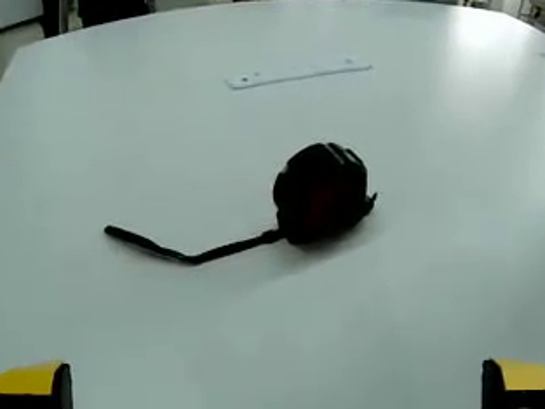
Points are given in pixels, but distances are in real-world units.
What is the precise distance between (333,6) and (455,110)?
68.8 centimetres

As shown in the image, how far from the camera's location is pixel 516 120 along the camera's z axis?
1.843 ft

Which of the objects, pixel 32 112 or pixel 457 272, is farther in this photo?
pixel 32 112

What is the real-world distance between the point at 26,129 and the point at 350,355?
1.770ft

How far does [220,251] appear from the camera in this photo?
1.090 feet

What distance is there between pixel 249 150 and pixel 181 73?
265 mm

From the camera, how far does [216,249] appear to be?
0.33 meters

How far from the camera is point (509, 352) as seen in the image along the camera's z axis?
255 millimetres

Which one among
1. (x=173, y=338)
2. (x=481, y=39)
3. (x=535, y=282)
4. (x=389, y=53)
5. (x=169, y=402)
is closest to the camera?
(x=169, y=402)

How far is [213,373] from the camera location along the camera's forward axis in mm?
252

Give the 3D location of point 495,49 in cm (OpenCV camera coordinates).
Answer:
(66.6, -46.0, 89.5)

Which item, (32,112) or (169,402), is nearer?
(169,402)

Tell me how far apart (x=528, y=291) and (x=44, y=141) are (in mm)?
628

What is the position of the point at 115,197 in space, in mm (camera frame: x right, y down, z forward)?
(-171, -6, 380)

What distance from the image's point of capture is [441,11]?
1197mm

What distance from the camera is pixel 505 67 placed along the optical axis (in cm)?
78.6

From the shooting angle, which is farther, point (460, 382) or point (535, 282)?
point (535, 282)

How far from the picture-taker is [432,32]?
936 mm

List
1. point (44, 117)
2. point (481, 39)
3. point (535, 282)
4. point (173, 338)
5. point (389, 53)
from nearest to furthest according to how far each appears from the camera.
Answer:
point (173, 338)
point (535, 282)
point (44, 117)
point (389, 53)
point (481, 39)

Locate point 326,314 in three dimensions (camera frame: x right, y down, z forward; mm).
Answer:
(43, 90, 292)

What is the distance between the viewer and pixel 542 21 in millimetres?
3597

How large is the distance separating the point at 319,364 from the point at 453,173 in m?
0.31

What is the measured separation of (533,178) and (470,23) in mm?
994
